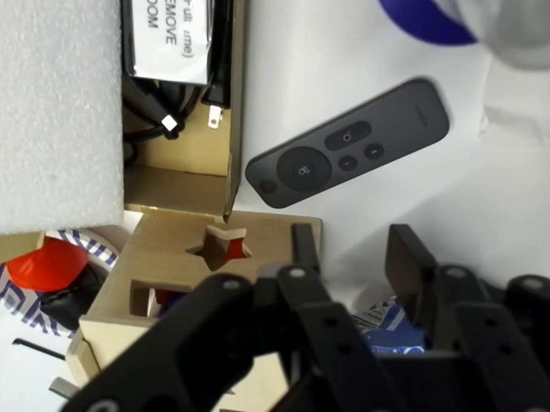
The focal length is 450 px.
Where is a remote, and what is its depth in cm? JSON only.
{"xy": [347, 142], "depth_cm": 30.2}
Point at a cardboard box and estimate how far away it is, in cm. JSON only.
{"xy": [177, 188], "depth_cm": 32.3}
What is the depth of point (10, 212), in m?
0.269
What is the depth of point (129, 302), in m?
0.281
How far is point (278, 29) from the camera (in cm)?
26.9
